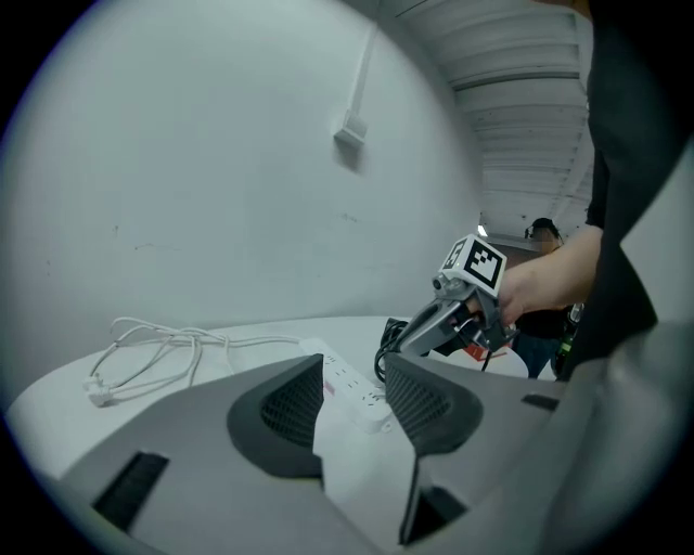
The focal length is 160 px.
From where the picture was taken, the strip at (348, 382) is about 8.9 in away.
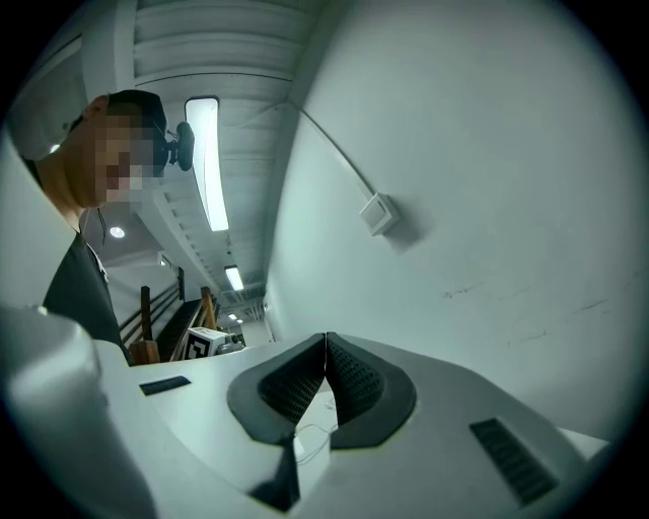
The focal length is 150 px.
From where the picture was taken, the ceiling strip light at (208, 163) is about 31.0 in away.
